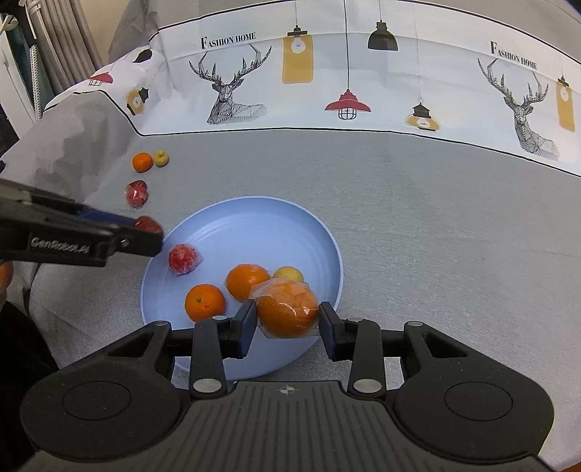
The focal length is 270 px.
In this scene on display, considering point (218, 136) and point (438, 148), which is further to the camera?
point (218, 136)

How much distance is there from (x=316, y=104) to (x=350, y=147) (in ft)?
0.465

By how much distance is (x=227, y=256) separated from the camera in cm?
28.5

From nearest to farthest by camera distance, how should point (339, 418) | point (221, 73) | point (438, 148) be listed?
point (339, 418)
point (438, 148)
point (221, 73)

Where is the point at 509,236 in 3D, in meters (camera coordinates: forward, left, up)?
(0.250, -0.268, 0.009)

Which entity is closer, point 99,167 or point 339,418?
point 339,418

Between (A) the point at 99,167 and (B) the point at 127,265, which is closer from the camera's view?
(B) the point at 127,265

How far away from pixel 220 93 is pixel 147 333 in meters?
0.561

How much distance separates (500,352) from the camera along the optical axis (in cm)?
17.9

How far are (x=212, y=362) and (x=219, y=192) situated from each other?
31.6 cm

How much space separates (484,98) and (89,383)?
0.621 m

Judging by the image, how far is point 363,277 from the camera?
0.254 meters

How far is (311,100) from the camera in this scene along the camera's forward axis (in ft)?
1.494

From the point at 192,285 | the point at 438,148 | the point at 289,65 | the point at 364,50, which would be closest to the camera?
the point at 192,285

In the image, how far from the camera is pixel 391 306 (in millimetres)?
231

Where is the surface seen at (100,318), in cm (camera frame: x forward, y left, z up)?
(25.7, 22.5, -8.9)

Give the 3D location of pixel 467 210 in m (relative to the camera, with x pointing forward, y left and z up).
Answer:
(0.282, -0.222, 0.042)

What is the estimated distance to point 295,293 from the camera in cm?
14.4

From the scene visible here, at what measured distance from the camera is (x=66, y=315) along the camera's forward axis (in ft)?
0.859

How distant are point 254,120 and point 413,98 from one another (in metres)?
0.301

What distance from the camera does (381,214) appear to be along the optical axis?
0.975ft

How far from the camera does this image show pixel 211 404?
5.0 cm

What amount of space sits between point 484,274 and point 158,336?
29.1 cm
